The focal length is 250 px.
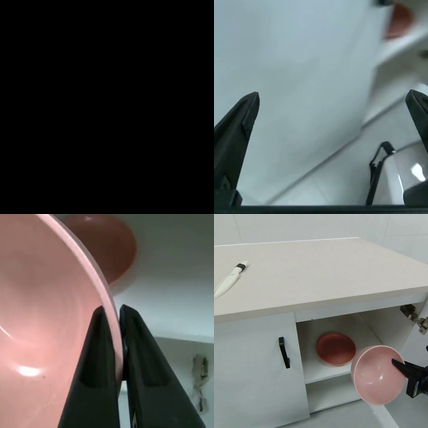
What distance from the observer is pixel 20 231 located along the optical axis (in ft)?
0.419

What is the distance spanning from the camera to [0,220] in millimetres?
124

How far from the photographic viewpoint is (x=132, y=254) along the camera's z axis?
0.326 meters

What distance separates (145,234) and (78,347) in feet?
0.879

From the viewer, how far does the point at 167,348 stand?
1.777 ft

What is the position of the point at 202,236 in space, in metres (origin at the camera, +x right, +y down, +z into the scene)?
(0.133, -0.118, 0.345)

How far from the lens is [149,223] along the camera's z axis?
1.221ft

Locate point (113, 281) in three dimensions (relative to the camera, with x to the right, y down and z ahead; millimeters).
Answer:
(8, -50, 314)

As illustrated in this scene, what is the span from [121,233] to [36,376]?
257mm

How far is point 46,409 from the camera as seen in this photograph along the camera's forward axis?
0.497ft

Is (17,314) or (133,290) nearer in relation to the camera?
(17,314)

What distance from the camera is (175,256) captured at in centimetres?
33.6

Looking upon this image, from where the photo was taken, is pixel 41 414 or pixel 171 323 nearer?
pixel 41 414

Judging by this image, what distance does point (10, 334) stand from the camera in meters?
0.168

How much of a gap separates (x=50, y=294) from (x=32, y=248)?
0.029 metres

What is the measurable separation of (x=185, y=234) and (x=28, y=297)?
275mm

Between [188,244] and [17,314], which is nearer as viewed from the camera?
[17,314]

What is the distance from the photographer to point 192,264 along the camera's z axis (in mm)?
327

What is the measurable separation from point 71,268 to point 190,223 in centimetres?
29.1

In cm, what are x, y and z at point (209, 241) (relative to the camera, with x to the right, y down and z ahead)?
(14.0, -10.9, 33.9)

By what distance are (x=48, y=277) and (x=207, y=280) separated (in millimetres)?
234
